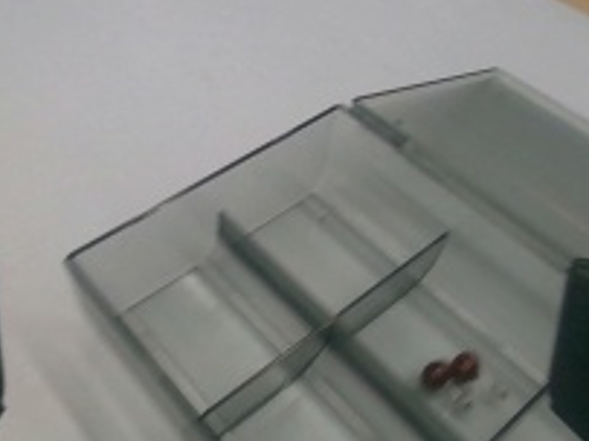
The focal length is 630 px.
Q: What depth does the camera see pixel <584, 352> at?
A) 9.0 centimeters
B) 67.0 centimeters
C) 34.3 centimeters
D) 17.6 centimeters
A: A
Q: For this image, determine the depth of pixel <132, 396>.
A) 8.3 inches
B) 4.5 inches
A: A
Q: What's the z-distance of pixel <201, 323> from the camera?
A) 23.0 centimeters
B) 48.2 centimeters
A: A
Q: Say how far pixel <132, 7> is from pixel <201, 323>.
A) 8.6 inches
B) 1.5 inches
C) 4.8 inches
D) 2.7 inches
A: A
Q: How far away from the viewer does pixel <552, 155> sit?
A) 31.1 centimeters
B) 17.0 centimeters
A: A
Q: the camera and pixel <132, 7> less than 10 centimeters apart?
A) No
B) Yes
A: A
